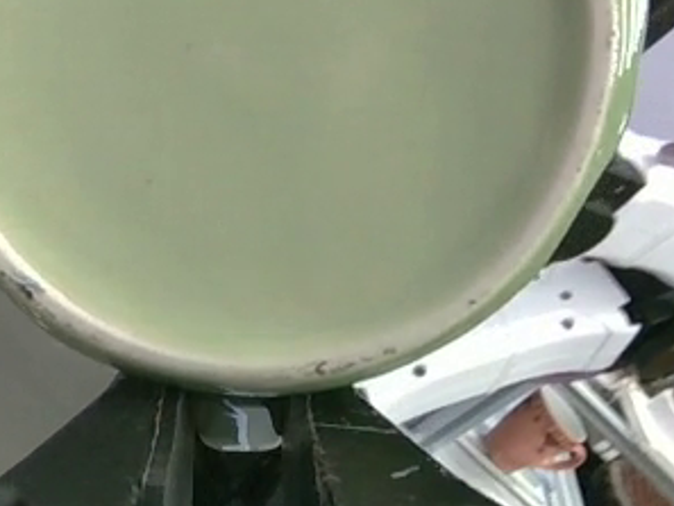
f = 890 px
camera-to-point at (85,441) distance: 91 millimetres
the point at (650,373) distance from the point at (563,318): 74 millimetres
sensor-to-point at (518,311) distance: 526 millimetres
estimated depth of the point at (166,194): 92 millimetres
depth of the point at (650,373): 562 millimetres
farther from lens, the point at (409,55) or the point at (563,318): the point at (563,318)
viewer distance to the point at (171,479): 84 millimetres
